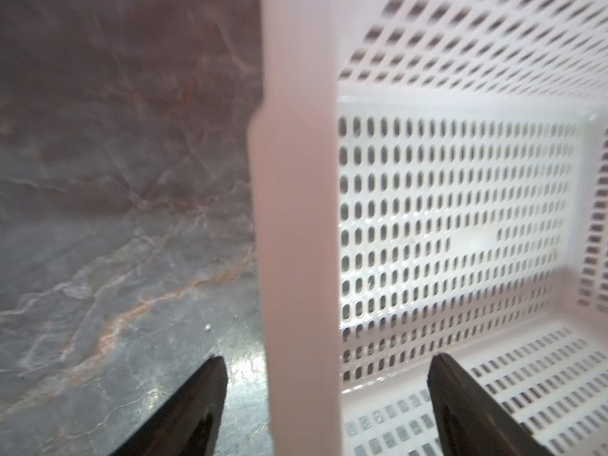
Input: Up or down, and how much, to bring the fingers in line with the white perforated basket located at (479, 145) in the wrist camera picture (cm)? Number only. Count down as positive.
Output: -4.5
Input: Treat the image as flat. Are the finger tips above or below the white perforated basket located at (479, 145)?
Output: below
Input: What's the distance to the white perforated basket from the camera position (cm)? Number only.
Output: 19.5
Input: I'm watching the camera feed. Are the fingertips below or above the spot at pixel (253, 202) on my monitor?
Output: below
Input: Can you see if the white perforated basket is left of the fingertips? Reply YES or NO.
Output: NO
